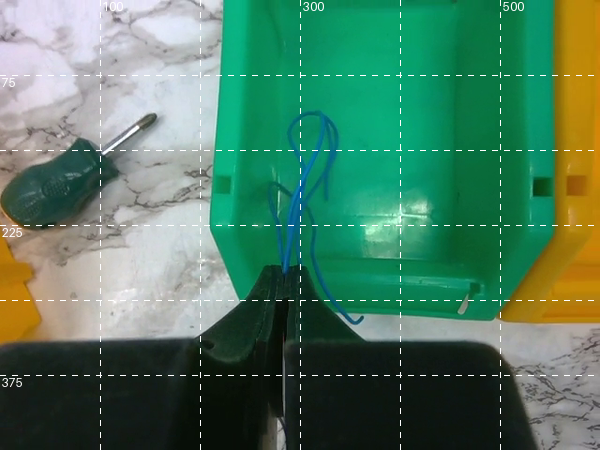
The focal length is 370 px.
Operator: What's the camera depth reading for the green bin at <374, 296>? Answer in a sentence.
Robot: The estimated depth of the green bin at <374, 296> from the camera is 6.6 in.
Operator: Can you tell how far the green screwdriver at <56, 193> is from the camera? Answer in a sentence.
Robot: From the lens, the green screwdriver at <56, 193> is about 7.9 in away.
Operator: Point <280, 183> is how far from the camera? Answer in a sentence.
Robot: Point <280, 183> has a depth from the camera of 8.2 in.
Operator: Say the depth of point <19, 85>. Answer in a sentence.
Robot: The camera is separated from point <19, 85> by 9.3 in.
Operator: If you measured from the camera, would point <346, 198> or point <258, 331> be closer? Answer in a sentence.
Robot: Of point <346, 198> and point <258, 331>, nearest the camera position is point <258, 331>.
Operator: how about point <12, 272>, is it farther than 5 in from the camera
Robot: yes
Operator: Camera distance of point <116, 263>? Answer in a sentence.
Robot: Measured from the camera, point <116, 263> is 8.8 in away.
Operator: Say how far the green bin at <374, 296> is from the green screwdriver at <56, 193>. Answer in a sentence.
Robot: Measured in 3D, the distance from the green bin at <374, 296> to the green screwdriver at <56, 193> is 7.0 in.
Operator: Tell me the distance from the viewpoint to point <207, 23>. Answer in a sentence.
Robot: Point <207, 23> sits 8.8 in from the camera.
